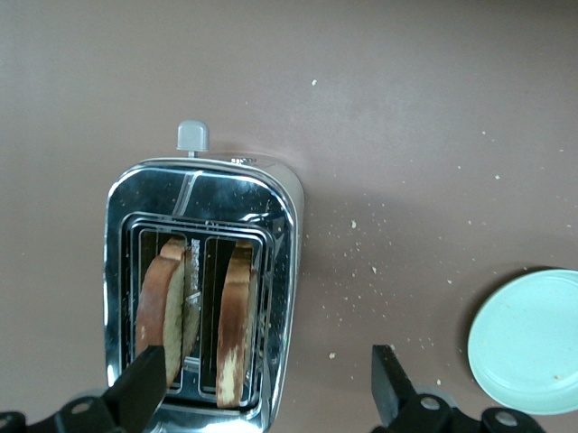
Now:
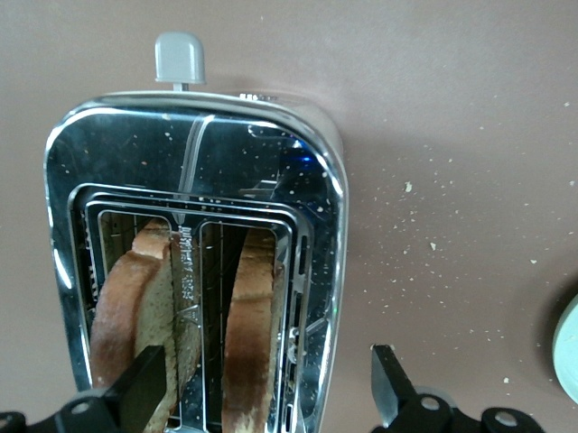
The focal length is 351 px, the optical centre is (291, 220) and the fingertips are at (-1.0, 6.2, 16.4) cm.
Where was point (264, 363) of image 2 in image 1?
[244, 317]
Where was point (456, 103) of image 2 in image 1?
[384, 164]
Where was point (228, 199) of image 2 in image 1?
[224, 223]
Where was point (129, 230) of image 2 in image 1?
[153, 246]
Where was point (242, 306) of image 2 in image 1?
[231, 286]
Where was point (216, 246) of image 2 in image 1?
[213, 256]
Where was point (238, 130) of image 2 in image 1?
[232, 182]
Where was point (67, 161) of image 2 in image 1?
[124, 198]
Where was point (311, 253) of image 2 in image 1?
[274, 257]
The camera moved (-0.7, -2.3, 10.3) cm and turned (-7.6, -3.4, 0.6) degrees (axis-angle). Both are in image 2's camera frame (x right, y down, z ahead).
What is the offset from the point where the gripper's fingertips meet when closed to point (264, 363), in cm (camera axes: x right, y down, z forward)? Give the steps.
Match in image 1: (244, 317)
Lens distortion: small
Without the rotation = (244, 317) rotated by (7.6, 3.4, -0.6) degrees = (267, 268)
Shift in y = 268 − 363 = -95 px
Pixels from centre = 268 − 220 = 48 px
Depth = (focal length × move down − pixels from centre × move ahead) ÷ shift = (351 × (-2.3) − 48 × 10.3) ÷ (-95) = (-807.3 − 494.4) ÷ (-95) = -1301.7 ÷ (-95) = 13.7 cm
Right of the camera = (x − centre x) × depth ÷ focal length = (264 − 291) × 13.7 ÷ 351 = -1.1 cm
Down from the camera = (y − centre y) × depth ÷ focal length = (363 − 220) × 13.7 ÷ 351 = 5.6 cm
Offset = (right, down, depth) − fingertips = (-1.1, 5.6, 13.7) − (-1.0, 6.2, 16.4) = (-0.1, -0.6, -2.7) cm
Between the fingers? maybe
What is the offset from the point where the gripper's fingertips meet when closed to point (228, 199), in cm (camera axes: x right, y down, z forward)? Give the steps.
Match in image 1: (224, 223)
Lens distortion: small
Without the rotation = (224, 223) rotated by (7.6, 3.4, -0.6) degrees = (245, 177)
Shift in y = 177 − 199 = -22 px
Pixels from centre = 177 − 220 = -43 px
Depth = (focal length × move down − pixels from centre × move ahead) ÷ shift = (351 × (-2.3) − (-43) × 10.3) ÷ (-22) = (-807.3 − (-442.9)) ÷ (-22) = -364.4 ÷ (-22) = 16.6 cm
Right of the camera = (x − centre x) × depth ÷ focal length = (228 − 291) × 16.6 ÷ 351 = -3.0 cm
Down from the camera = (y − centre y) × depth ÷ focal length = (199 − 220) × 16.6 ÷ 351 = -1.0 cm
Offset = (right, down, depth) − fingertips = (-3.0, -1.0, 16.6) − (-1.0, 6.2, 16.4) = (-2.0, -7.2, 0.2) cm
Between the fingers? no
